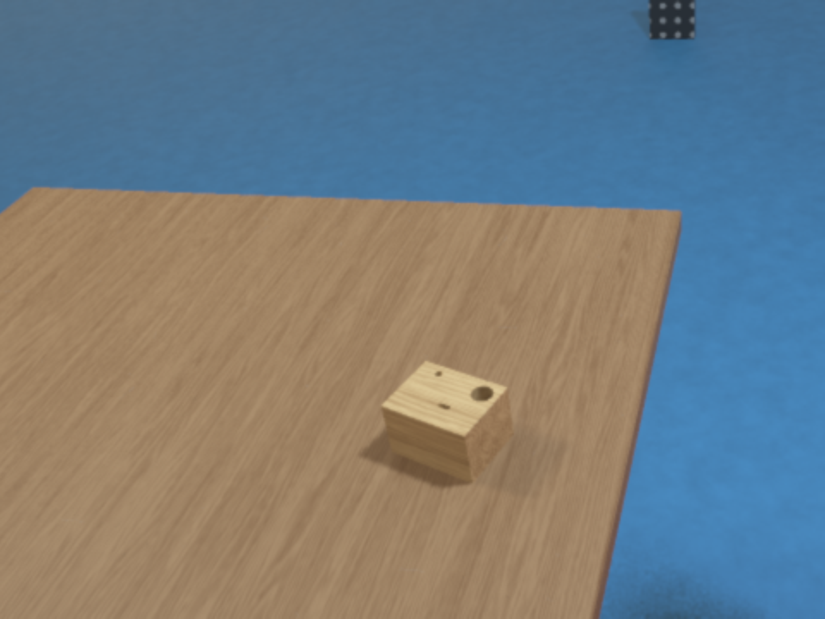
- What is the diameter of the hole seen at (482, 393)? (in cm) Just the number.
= 2.1
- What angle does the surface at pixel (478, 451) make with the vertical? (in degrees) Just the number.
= 0
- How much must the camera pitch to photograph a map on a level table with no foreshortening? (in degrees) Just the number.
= 55
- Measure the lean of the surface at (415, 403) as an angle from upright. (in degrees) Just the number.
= 90
